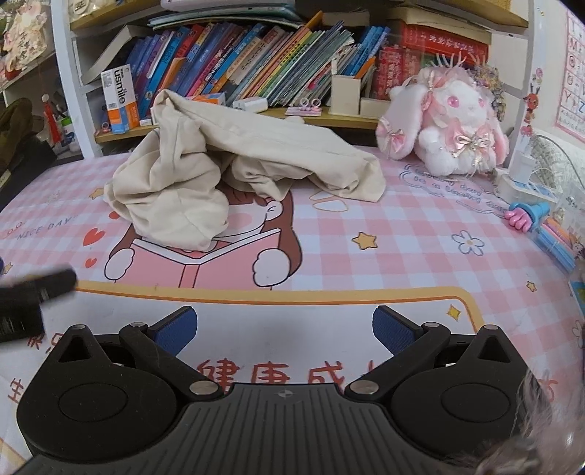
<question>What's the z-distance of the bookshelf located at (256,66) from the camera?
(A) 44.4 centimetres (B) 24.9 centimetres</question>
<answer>A</answer>
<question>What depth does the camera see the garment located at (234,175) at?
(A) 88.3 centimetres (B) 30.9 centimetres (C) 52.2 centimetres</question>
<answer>B</answer>
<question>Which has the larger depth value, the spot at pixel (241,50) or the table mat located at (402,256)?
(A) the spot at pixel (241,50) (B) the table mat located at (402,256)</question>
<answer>A</answer>
